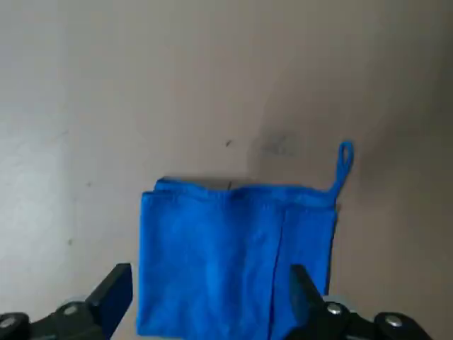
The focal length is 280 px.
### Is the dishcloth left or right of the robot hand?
right

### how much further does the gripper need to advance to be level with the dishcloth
around 8.1 cm

